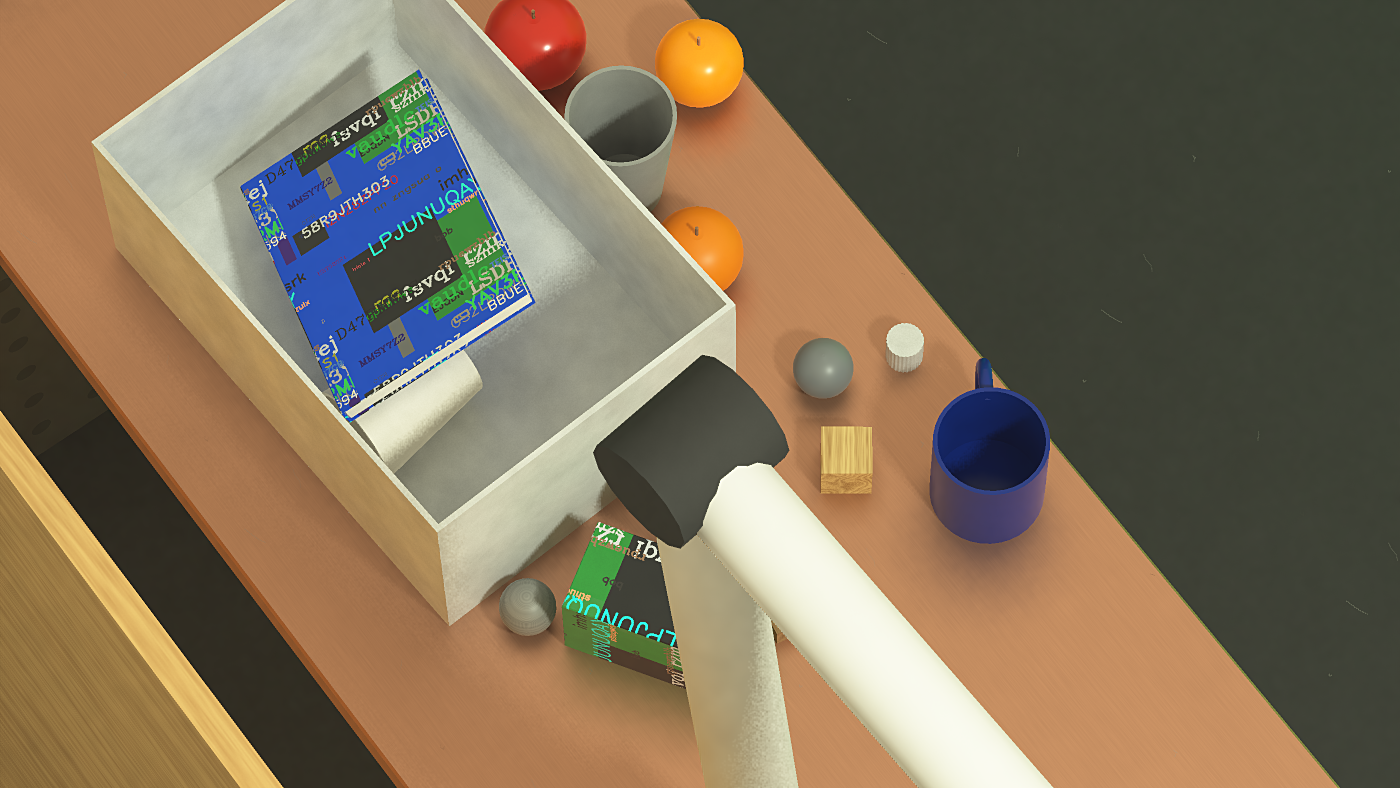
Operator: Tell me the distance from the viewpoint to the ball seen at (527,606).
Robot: 4.04 metres
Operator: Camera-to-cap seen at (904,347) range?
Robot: 4.13 metres
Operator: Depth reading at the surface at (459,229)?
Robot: 4.07 metres
